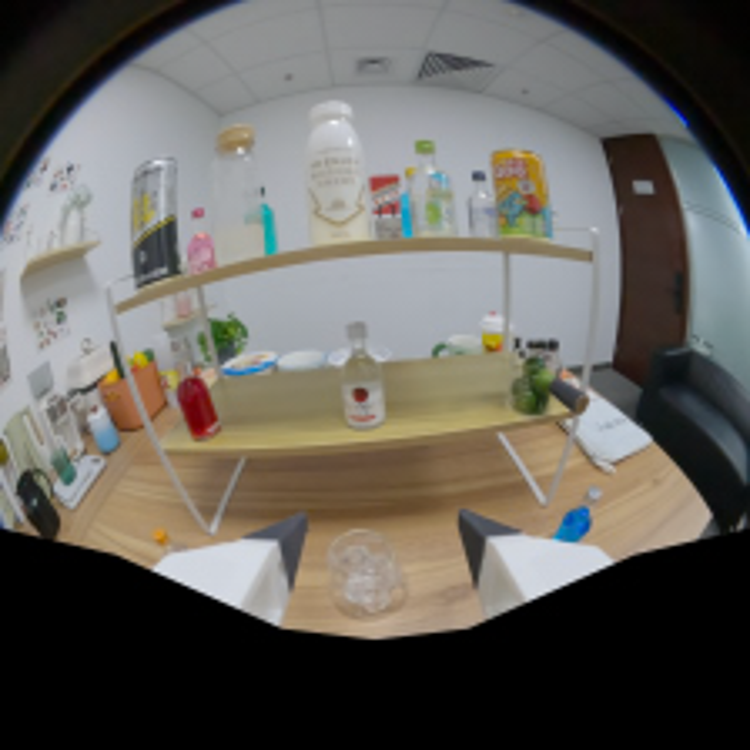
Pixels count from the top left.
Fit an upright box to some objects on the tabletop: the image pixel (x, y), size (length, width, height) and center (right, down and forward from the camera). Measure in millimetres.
clear glass cup: [366, 577]; [72, 70, 73]; [-9, 205, 242] mm

